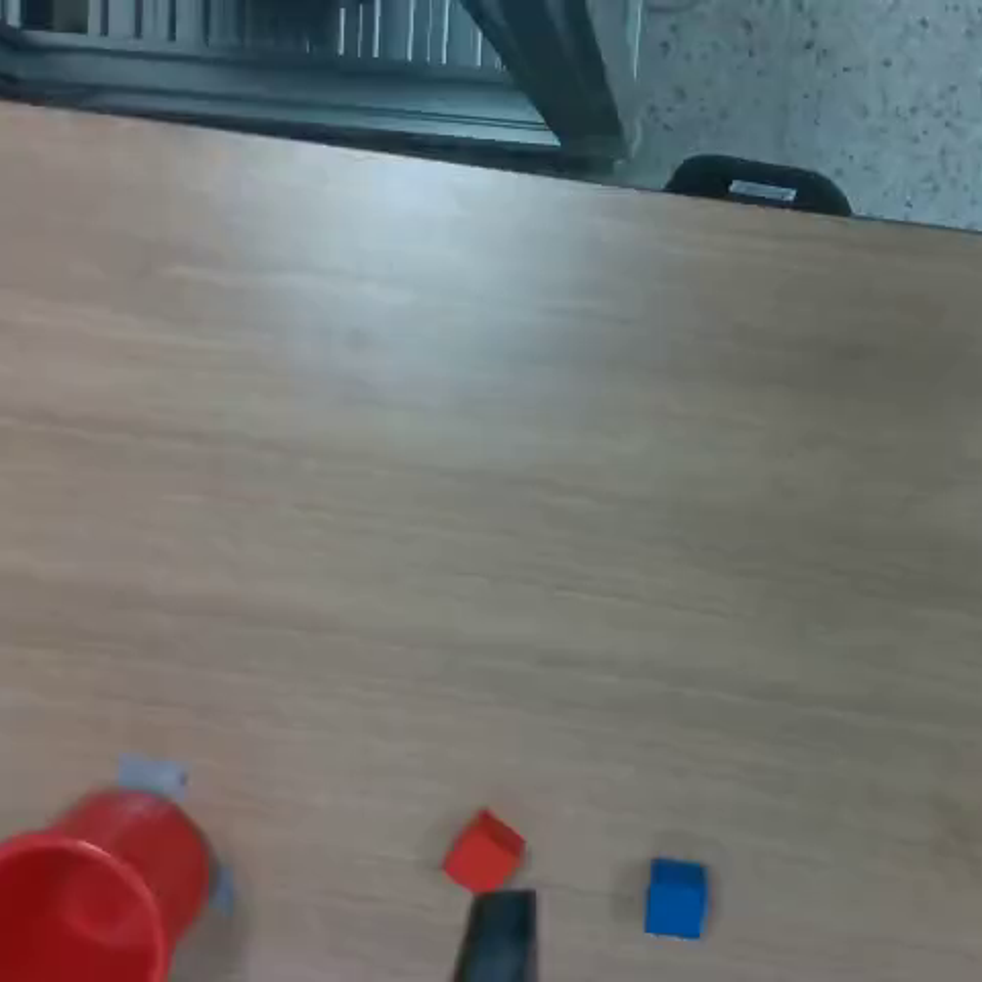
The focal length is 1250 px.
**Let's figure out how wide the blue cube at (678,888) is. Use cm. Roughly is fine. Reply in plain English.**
My estimate is 3 centimeters.

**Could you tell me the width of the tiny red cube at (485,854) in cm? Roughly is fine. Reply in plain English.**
Roughly 3 centimeters.

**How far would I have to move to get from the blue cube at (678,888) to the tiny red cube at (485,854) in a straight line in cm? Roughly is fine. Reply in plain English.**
9 centimeters

